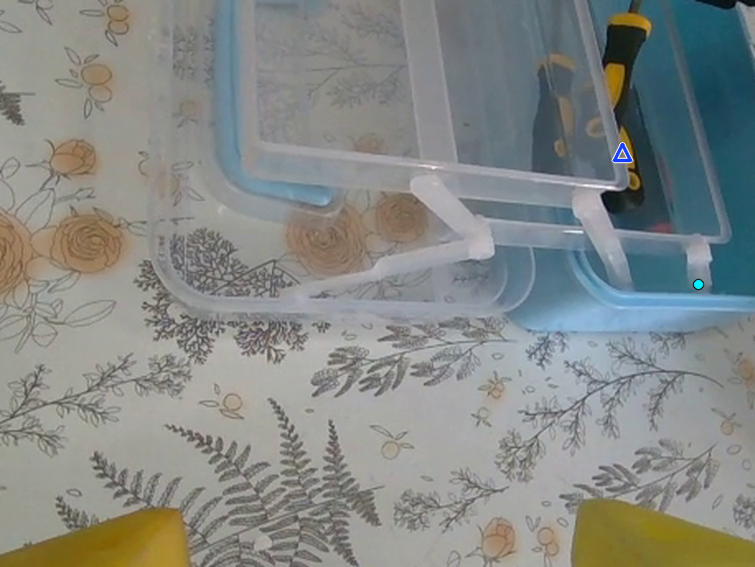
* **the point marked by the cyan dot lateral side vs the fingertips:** right
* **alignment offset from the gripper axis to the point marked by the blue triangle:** right 8.0 centimetres and up 2.4 centimetres
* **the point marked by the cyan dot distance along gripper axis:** 19.3 centimetres
